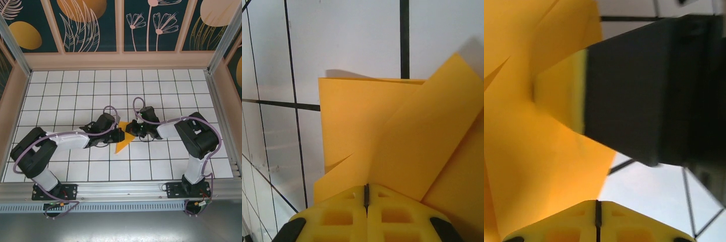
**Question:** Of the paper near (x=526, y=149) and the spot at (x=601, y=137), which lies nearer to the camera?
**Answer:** The spot at (x=601, y=137)

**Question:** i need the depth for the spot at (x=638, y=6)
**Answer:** 17.7 cm

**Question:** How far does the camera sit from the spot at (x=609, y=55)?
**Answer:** 9.1 cm

